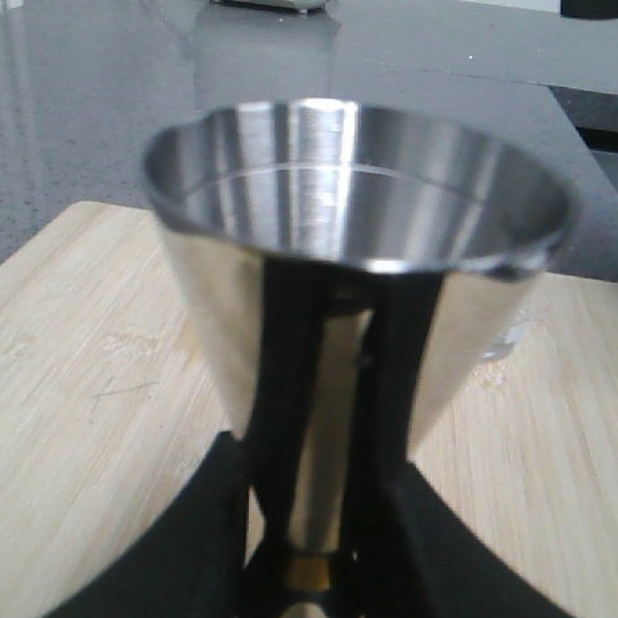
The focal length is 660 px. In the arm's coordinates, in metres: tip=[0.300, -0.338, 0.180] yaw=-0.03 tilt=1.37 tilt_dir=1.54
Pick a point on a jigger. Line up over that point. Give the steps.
Jigger: at (353, 244)
Where the gripper would land: (306, 481)
Error right in the picture ≈ 0.004 m
Error up in the picture ≈ -0.004 m
Picture right, in the arm's axes = (cos(yaw), sin(yaw)) = (cos(-0.03), sin(-0.03)) = (1.000, -0.030)
Picture up, in the arm's axes = (-sin(yaw), cos(yaw)) = (0.030, 1.000)
Move = error right · picture right + error up · picture up = 0.004 · (1.000, -0.030) + (-0.004) · (0.030, 1.000) = (0.004, -0.004) m
Goal = tip + move = (0.300, -0.338) + (0.004, -0.004) = (0.304, -0.342) m
Length of the move = √(0.004² + (-0.004)²) = 0.006 m
Lined up before moving (within 0.02 m)? 0.006 < 0.02, so yes
